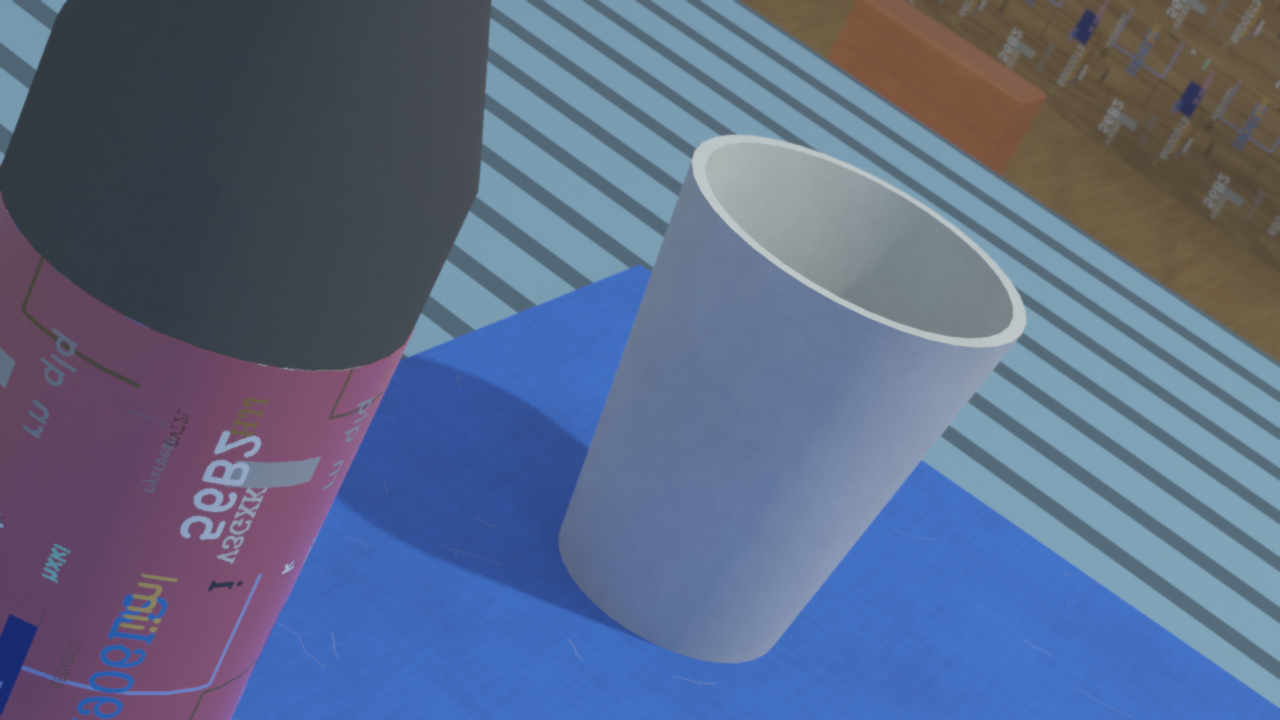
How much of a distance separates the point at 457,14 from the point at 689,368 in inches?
7.70

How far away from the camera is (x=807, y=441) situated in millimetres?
497

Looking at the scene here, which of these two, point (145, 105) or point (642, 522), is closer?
point (145, 105)

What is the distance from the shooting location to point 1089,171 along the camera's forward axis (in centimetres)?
361.8

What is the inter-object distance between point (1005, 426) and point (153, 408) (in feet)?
1.400

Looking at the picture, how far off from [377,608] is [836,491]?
0.096m

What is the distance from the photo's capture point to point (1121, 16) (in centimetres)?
371.1

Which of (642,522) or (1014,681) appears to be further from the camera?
(1014,681)

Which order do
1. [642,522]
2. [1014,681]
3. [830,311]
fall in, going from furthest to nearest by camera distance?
[1014,681] > [642,522] > [830,311]

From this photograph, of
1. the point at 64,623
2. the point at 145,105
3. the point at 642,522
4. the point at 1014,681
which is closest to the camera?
the point at 145,105

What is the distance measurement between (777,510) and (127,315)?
0.712ft

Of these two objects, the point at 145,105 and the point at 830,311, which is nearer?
the point at 145,105

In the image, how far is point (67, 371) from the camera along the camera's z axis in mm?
320

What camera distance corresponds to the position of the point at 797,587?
526 mm

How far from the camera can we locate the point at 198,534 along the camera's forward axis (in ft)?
1.088

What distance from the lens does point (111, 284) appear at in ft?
1.028

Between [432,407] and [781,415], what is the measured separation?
10.9 cm

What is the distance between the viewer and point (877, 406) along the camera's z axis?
49.3 cm

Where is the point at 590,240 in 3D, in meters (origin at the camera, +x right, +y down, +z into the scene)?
(-0.014, -0.033, 0.694)

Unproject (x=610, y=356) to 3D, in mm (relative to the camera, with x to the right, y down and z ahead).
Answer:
(-8, -1, 635)

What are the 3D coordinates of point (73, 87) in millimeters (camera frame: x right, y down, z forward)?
(-71, -34, 312)

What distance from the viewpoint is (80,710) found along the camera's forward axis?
1.124ft

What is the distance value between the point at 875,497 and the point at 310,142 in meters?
0.234
